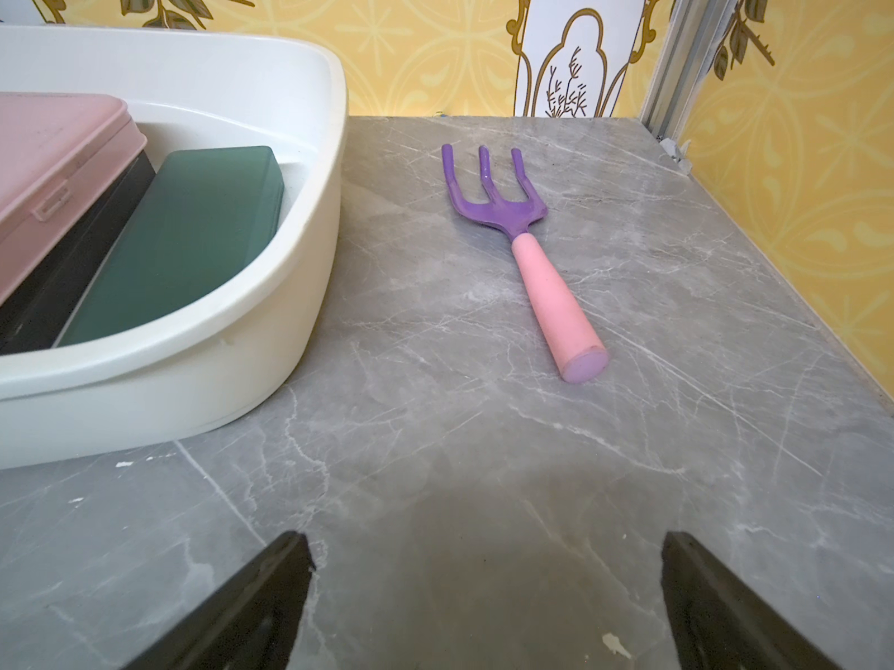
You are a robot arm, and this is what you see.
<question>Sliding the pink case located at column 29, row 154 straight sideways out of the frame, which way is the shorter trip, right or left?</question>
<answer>left</answer>
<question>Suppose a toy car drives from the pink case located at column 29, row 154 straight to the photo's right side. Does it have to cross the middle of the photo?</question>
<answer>yes</answer>
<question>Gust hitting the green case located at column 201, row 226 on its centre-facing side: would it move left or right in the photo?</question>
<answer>left</answer>
